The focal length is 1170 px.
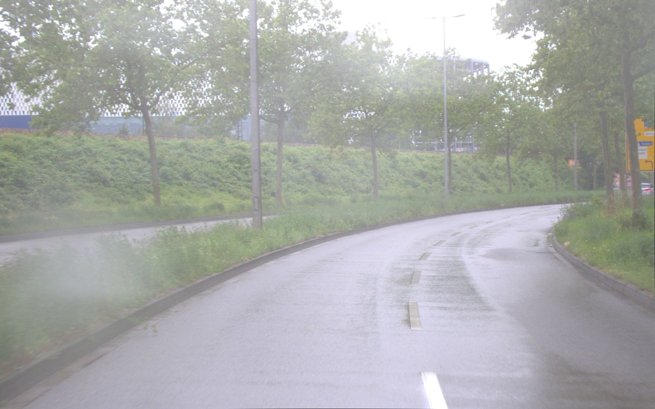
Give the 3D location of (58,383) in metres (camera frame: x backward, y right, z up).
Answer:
(-9.01, -2.06, -1.41)

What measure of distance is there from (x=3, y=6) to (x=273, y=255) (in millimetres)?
12009

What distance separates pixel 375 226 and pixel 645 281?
21.4 meters

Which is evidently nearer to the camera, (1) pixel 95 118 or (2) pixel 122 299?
(2) pixel 122 299

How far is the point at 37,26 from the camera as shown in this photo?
33423 millimetres

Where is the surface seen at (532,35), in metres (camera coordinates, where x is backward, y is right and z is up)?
(-26.52, 4.69, 3.71)

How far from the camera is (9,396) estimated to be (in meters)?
7.94

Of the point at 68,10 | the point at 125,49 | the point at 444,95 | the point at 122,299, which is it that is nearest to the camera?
the point at 122,299

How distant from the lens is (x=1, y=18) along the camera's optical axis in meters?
30.2

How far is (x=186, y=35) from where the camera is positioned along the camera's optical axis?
45479 millimetres

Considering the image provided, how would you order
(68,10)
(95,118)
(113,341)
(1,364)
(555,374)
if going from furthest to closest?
(95,118) → (68,10) → (113,341) → (555,374) → (1,364)

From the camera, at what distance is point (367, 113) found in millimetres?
76754

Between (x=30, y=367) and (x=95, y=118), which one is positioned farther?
(x=95, y=118)

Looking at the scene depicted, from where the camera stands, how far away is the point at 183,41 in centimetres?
4518

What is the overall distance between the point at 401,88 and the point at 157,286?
6132 centimetres

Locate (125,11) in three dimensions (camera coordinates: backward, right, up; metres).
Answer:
(-42.95, -7.34, 6.89)

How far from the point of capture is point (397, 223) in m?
42.8

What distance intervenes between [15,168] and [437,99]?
26.7m

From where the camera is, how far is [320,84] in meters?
63.3

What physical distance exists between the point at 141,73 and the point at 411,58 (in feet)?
116

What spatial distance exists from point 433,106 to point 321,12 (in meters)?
16.9

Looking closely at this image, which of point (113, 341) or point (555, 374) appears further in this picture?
point (113, 341)

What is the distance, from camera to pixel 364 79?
62.0m
